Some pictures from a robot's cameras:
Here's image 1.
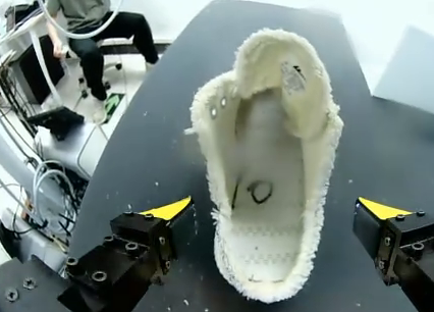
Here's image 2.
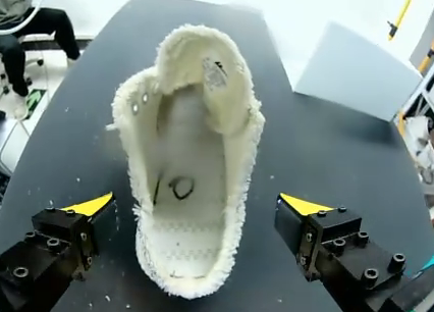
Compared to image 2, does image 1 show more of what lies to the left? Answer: yes
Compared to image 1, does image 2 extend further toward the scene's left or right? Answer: right
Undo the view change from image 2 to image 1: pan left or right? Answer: right
